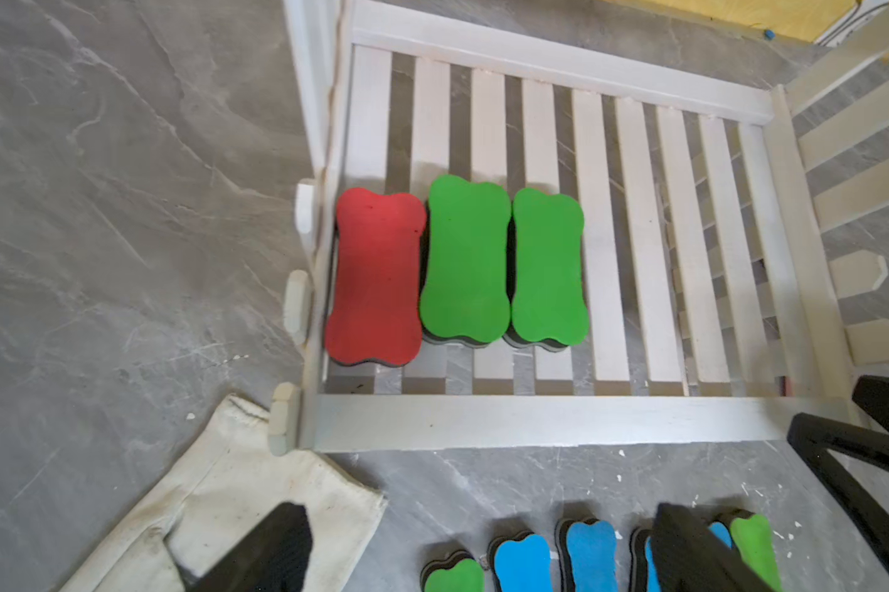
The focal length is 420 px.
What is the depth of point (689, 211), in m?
0.250
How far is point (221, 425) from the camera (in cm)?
26.9
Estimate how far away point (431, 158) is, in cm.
21.5
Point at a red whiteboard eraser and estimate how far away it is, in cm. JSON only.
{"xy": [376, 278], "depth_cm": 16.9}
